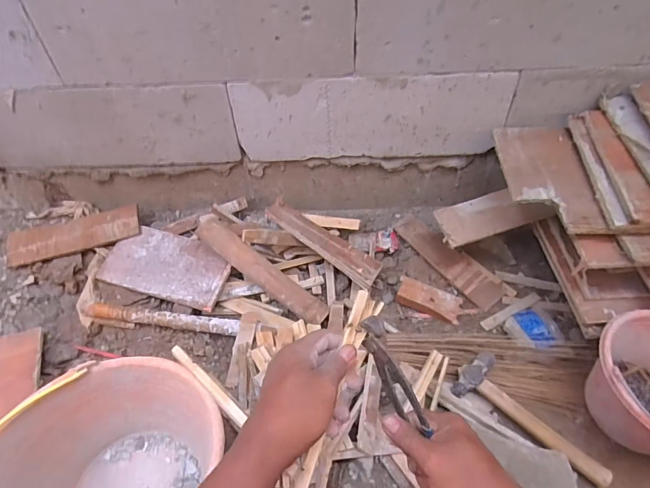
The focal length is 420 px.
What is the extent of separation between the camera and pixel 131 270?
1.031 metres

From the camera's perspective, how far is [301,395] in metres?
0.340

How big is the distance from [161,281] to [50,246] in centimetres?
33.1

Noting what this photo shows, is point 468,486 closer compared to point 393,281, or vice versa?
point 468,486

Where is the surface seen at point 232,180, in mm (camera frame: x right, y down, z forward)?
(-246, -169, 1127)

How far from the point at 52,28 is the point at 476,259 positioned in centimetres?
108.8

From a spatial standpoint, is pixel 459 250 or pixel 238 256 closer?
pixel 238 256

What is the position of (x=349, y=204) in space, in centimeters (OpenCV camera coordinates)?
(6.8, -11.2, 119.3)

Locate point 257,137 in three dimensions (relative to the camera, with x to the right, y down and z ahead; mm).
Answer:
(-165, -258, 1028)

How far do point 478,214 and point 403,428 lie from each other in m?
0.720

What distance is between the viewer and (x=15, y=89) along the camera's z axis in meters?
0.929

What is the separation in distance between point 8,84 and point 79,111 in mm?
141

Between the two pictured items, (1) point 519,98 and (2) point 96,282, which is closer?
(1) point 519,98

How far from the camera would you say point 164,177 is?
3.672ft

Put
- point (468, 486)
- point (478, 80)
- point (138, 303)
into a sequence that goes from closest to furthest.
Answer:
1. point (468, 486)
2. point (478, 80)
3. point (138, 303)

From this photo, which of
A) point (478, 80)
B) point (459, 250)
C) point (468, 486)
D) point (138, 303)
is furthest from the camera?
point (459, 250)

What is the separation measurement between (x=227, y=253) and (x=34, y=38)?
1.878 ft

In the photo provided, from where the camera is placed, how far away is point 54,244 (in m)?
1.073

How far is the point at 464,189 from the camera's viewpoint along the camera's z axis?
1164mm

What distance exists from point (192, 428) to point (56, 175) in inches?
29.97

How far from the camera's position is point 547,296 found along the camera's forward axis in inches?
40.74

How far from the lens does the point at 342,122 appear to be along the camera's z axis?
99.8cm

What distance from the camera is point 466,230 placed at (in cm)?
98.8
